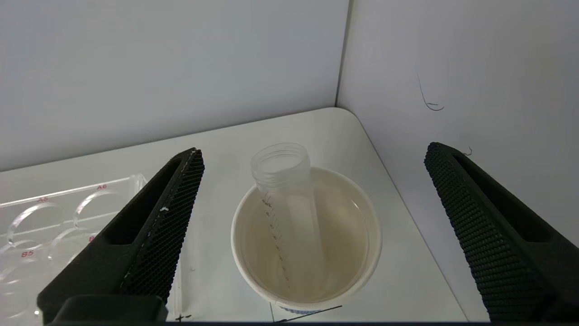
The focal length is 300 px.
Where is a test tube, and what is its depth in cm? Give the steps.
Pixel: (292, 182)
Edge pixels: (269, 226), (317, 219)
Apparent size = √((317 − 269)² + (226 − 219)²) = 49 px
Actual size ≈ 2.8 cm
Depth = focal length × actual size / apparent size = 300 × 2.8 / 49 = 17.1 cm
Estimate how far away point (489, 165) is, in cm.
15.8
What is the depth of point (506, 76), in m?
0.137
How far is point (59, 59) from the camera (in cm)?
23.3
